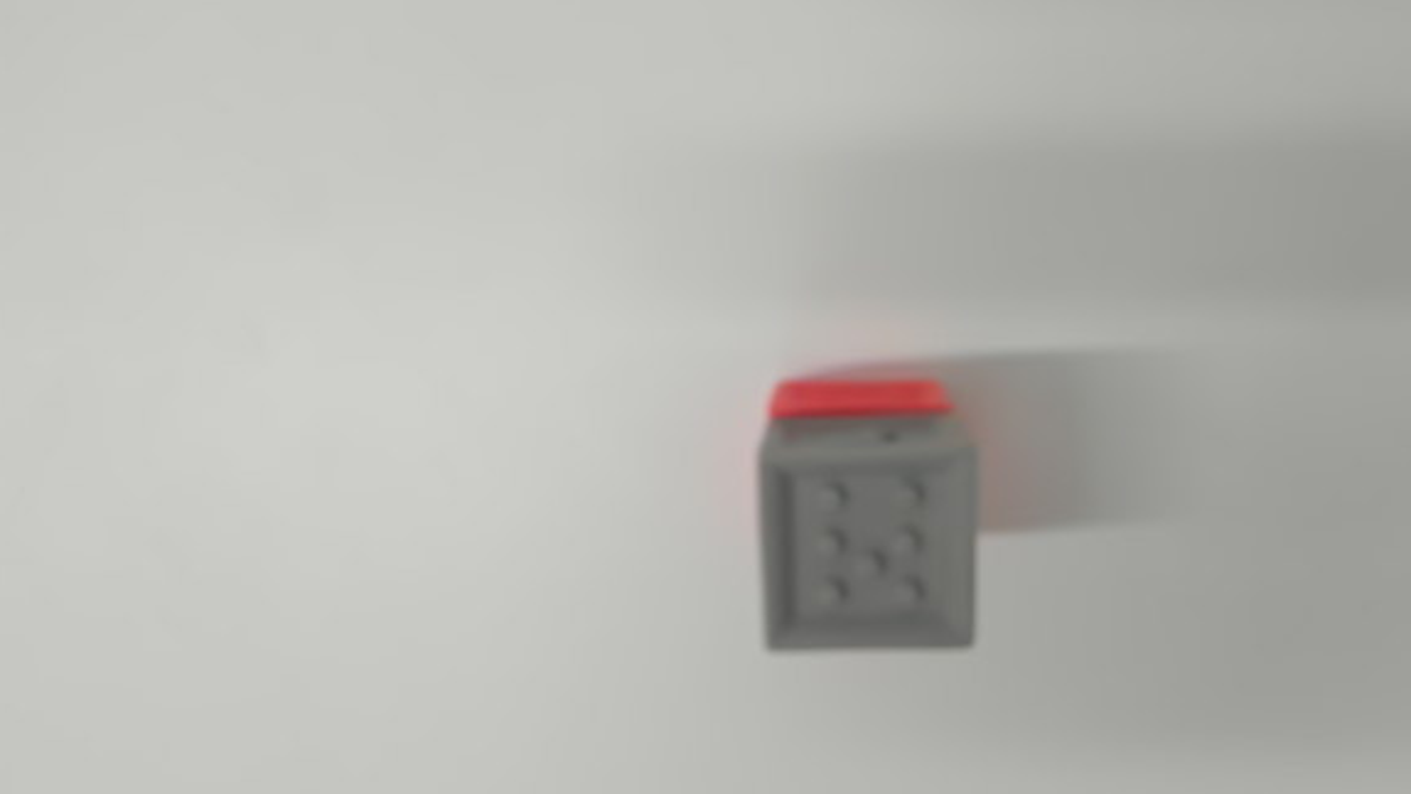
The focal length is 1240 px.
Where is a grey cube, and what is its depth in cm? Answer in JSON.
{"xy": [866, 497], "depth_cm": 31.6}
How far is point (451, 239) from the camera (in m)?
0.402
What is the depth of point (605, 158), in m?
0.395
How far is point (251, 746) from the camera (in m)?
0.445
